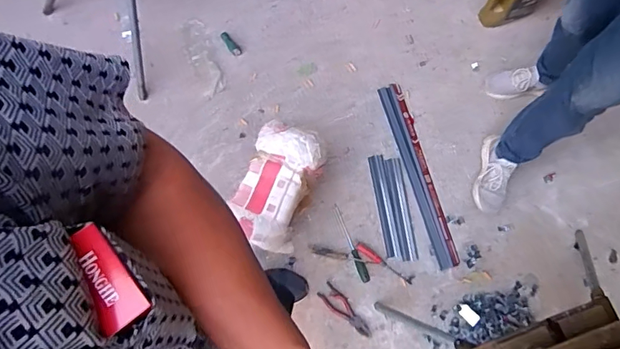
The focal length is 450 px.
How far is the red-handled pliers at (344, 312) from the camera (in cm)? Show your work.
Opposite edges: (319, 291), (369, 337)
Real size parallel to the image plane ~ 20.6 cm
Apparent size = sqrt((369 - 319)**2 + (337 - 291)**2) = 68 px
Distance from the camera = focal length * real size / apparent size = 450 * 20.6 / 68 = 136.3 cm
